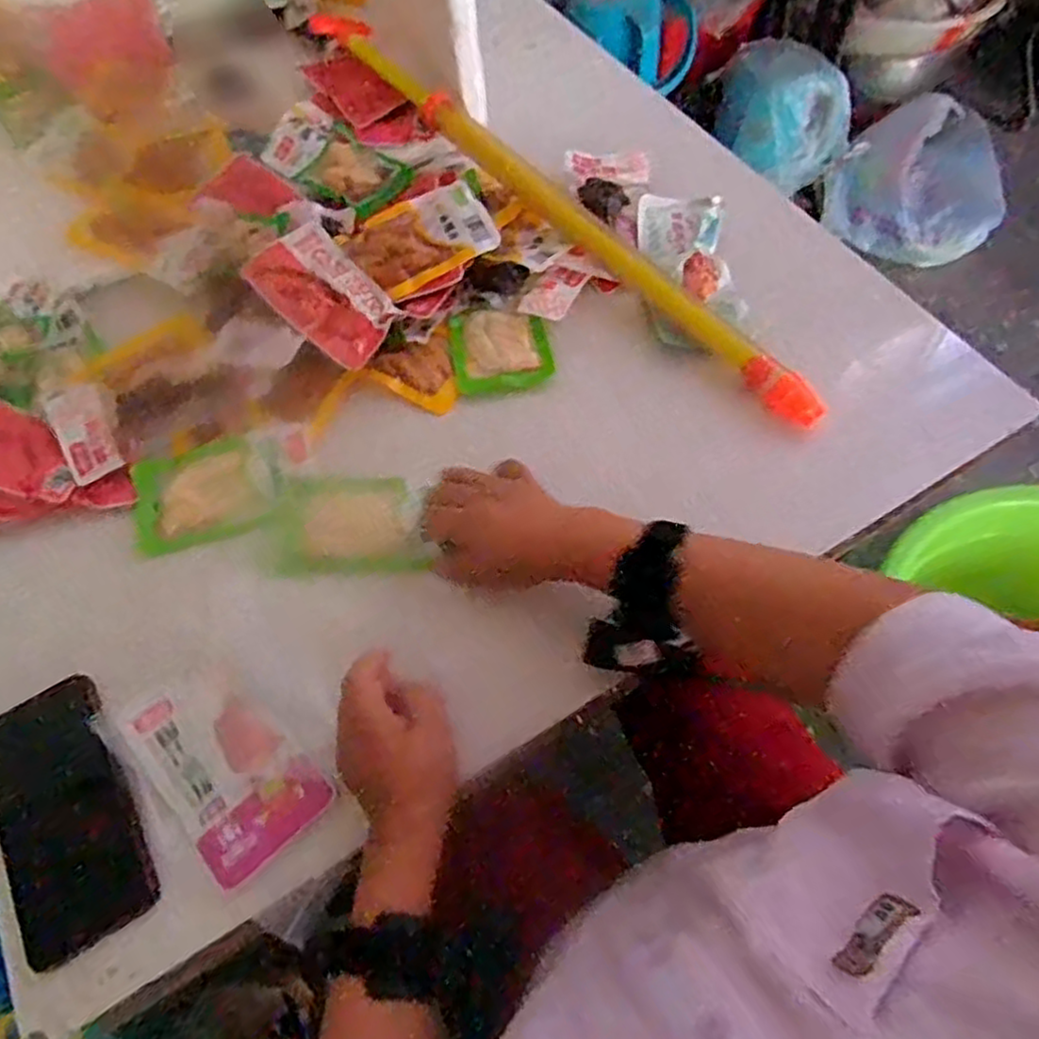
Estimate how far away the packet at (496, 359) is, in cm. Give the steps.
Opposite edges: (449, 353), (553, 353)
Actual size ≈ 8.9 cm
Size in pixels = 553 - 449 = 104 px
Focal length ≈ 700 px
Distance = focal length × actual size / size in pixels = 700 × 8.9 / 104 = 59.9 cm
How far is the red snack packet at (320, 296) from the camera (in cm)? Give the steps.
Opposite edges: (270, 244), (377, 351)
Actual size ≈ 12.5 cm
Size in pixels = √((377 - 270)² + (351 - 244)²) = 151 px
Distance = focal length × actual size / size in pixels = 700 × 12.5 / 151 = 57.9 cm
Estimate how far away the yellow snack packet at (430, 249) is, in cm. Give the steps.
Opposite edges: (364, 272), (484, 205)
Actual size ≈ 11.8 cm
Size in pixels = √((484 - 364)² + (272 - 205)²) = 137 px
Distance = focal length × actual size / size in pixels = 700 × 11.8 / 137 = 60.3 cm
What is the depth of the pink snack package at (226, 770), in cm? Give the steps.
Opposite edges: (163, 687), (277, 854)
Actual size ≈ 13.1 cm
Size in pixels = √((277 - 163)² + (854 - 687)²) = 202 px
Distance = focal length × actual size / size in pixels = 700 × 13.1 / 202 = 45.4 cm
